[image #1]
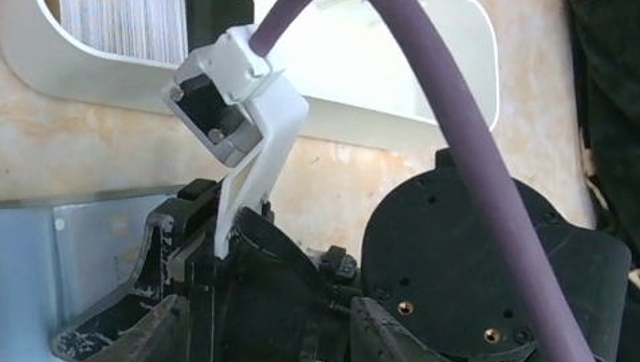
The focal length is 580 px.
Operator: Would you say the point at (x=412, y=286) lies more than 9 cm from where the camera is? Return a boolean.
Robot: True
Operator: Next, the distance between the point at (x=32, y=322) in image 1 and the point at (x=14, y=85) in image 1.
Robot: About 12.4 cm
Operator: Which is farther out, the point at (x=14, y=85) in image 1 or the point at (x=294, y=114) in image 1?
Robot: The point at (x=14, y=85) in image 1
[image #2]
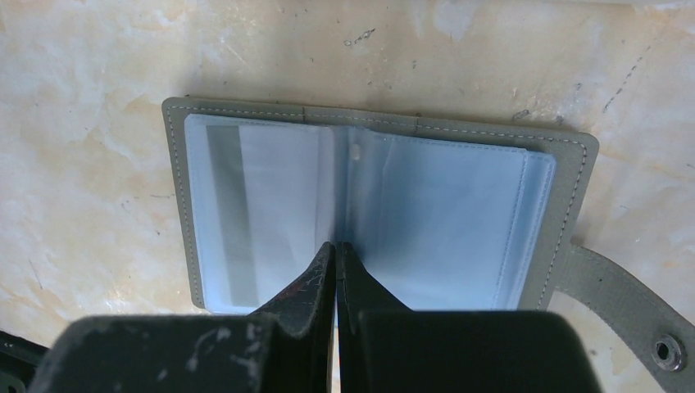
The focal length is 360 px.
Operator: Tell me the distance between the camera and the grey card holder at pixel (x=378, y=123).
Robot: About 13.0 cm
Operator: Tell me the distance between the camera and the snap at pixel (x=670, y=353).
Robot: About 10.0 cm
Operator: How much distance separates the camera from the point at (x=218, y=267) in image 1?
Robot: About 20.7 cm
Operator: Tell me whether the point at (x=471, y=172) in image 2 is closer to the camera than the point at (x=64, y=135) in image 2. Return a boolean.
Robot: True
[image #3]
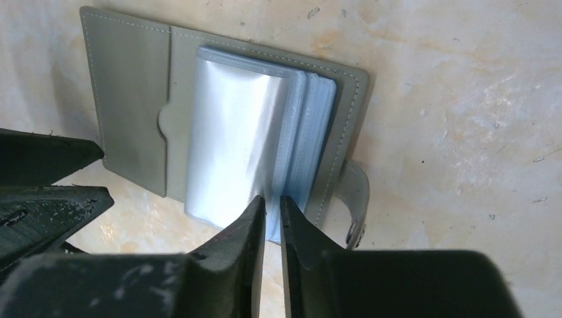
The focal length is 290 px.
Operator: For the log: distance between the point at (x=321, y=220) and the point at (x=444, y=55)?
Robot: About 9.2 cm
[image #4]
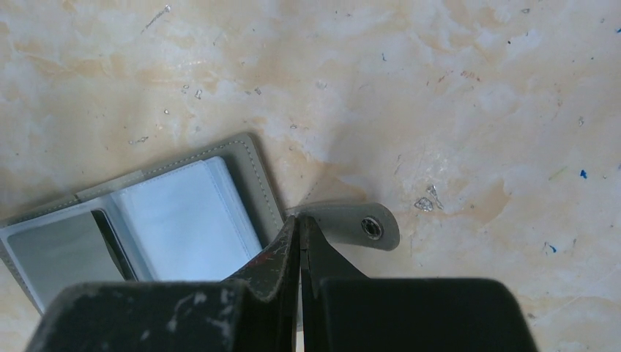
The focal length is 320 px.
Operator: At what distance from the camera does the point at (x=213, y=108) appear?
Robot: About 14.6 cm
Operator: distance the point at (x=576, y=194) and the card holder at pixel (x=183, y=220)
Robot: About 17.8 cm
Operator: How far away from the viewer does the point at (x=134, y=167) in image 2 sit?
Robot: About 16.3 cm
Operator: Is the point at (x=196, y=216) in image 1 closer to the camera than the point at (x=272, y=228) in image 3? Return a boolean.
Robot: False
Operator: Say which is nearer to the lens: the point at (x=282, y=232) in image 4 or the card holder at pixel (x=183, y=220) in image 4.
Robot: The point at (x=282, y=232) in image 4
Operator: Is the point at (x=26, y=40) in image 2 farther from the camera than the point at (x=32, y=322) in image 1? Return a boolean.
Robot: False
